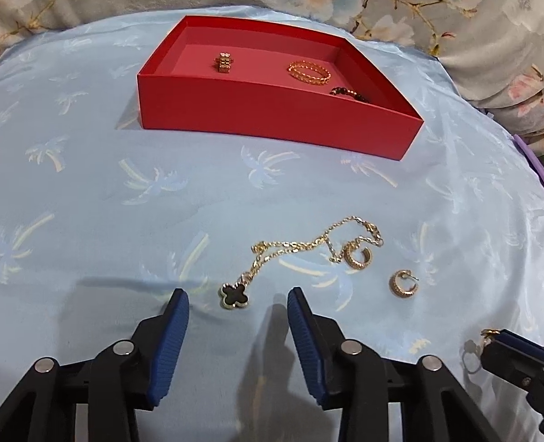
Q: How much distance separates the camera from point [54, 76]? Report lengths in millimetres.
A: 243 millimetres
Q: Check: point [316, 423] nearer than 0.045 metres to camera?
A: no
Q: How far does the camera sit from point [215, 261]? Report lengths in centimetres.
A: 14 centimetres
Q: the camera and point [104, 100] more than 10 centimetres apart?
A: yes
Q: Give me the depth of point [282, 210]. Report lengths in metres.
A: 0.18 metres
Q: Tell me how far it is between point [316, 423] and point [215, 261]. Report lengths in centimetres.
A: 10 centimetres
